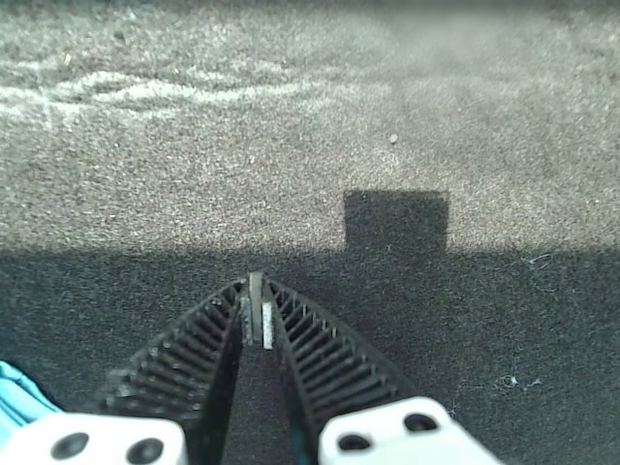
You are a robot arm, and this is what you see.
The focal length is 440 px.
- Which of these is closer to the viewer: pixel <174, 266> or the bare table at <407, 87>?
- the bare table at <407, 87>
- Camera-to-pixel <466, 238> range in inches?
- approximately 6.3 inches
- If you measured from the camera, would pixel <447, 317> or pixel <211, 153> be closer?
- pixel <211, 153>
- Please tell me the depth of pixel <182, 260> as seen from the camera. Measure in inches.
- approximately 6.4 inches
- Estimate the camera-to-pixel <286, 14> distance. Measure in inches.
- approximately 5.2 inches
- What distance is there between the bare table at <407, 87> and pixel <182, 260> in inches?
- approximately 3.9 inches
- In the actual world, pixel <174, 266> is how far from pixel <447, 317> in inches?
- approximately 4.2 inches
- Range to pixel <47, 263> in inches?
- approximately 6.4 inches
